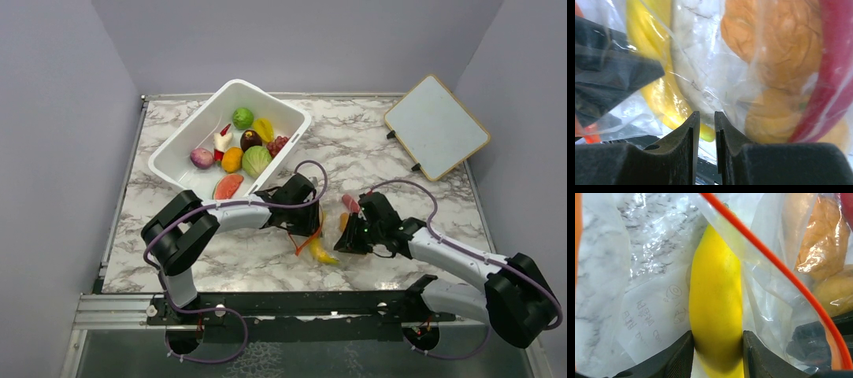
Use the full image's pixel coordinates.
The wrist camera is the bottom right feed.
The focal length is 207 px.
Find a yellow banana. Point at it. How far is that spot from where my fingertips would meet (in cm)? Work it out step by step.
Where the fingertips would meet: pixel (718, 335), depth ≈ 14.9 cm
Yellow banana: pixel (715, 302), depth ≈ 12.3 cm
Forward = object depth - fingertip depth = 12.3 - 14.9 = -2.6 cm
Right of the fingertips ≈ -0.1 cm
Down from the fingertips ≈ -2.3 cm
Straight-line distance = sqrt(forward^2 + right^2 + down^2) = sqrt((-2.6)^2 + (-0.1)^2 + (-2.3)^2) = 3.5 cm
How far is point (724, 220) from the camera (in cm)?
12.7
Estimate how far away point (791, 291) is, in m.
0.183
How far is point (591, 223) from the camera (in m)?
0.095
